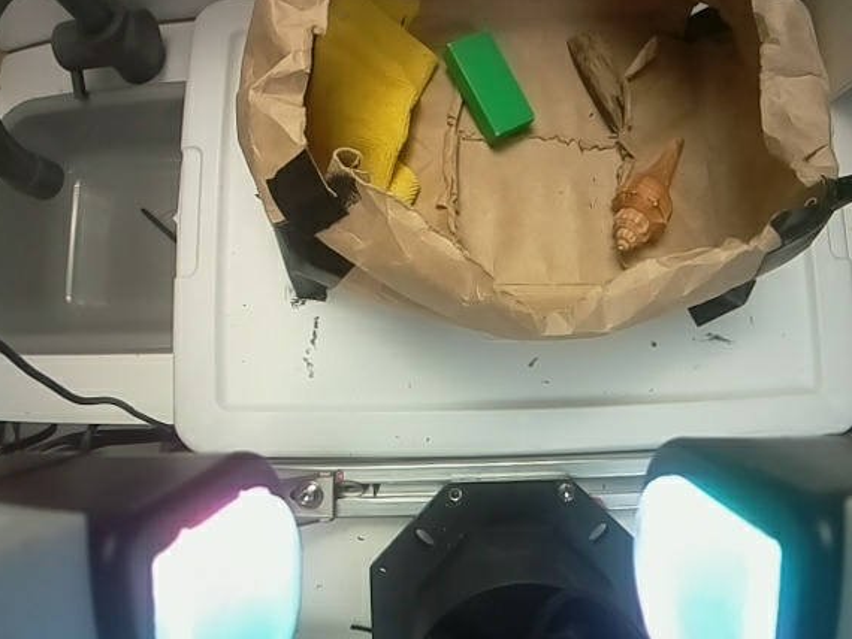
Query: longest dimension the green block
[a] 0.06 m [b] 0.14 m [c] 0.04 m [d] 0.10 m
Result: a
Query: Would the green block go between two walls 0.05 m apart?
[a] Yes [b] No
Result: a
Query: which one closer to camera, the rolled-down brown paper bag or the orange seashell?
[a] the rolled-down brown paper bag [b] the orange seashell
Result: a
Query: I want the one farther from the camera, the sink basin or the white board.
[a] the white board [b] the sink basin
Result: b
